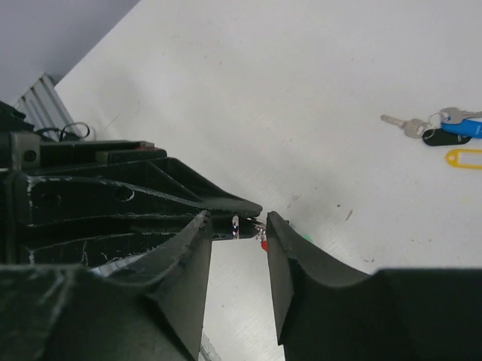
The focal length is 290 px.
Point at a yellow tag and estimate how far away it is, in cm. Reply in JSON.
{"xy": [463, 158], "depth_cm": 32.5}
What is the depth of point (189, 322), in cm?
8.9
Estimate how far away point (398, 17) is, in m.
0.405
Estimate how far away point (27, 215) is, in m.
0.127
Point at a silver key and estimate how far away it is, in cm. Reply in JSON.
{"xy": [399, 124], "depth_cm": 36.0}
